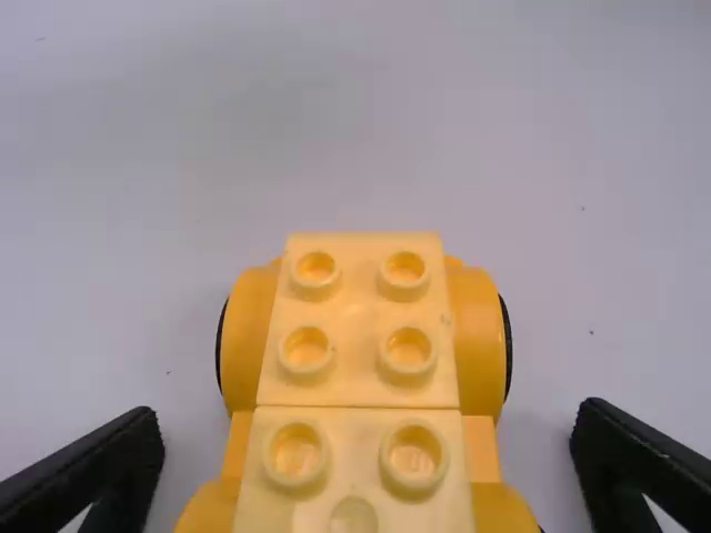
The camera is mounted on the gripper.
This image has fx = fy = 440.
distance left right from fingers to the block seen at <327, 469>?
Left 0.6 centimetres
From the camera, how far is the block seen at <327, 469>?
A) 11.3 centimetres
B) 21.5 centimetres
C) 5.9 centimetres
C)
